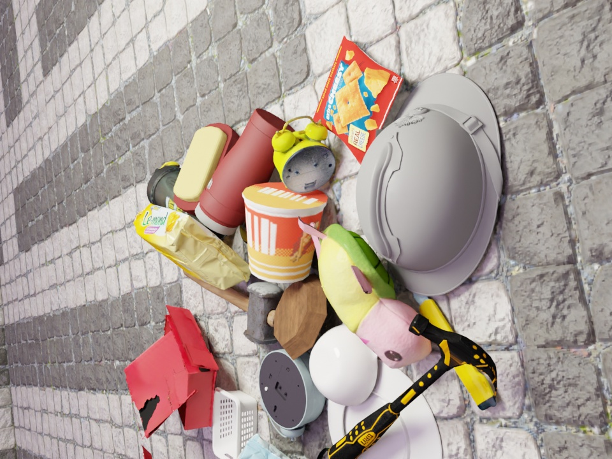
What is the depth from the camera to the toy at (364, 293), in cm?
75.3
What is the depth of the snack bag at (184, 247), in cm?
103.6
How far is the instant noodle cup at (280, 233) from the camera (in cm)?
88.0
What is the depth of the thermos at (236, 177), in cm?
94.2
